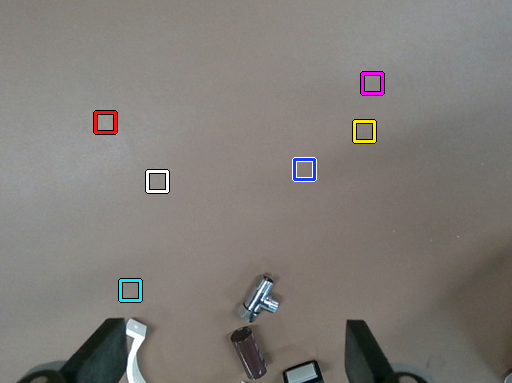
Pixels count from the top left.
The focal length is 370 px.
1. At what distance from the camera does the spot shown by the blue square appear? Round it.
45 centimeters
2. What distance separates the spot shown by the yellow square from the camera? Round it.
44 centimeters
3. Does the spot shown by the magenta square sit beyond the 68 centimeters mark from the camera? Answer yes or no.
no
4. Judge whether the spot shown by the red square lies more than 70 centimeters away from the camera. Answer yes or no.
no
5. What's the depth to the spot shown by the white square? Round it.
45 centimeters
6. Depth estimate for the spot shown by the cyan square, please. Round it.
47 centimeters
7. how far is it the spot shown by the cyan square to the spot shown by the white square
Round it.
15 centimeters
